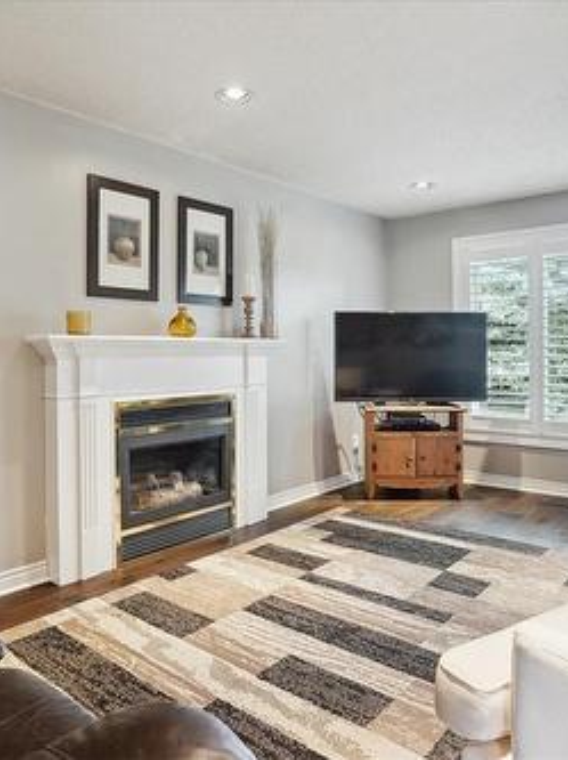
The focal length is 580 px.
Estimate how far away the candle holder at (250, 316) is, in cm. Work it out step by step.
Edges: (248, 295), (251, 337)
Real size ~ 29.4 cm
Size in pixels = sqrt((251 - 248)**2 + (337 - 295)**2) = 42 px
Depth = focal length * real size / size in pixels = 580 * 29.4 / 42 = 406.0 cm
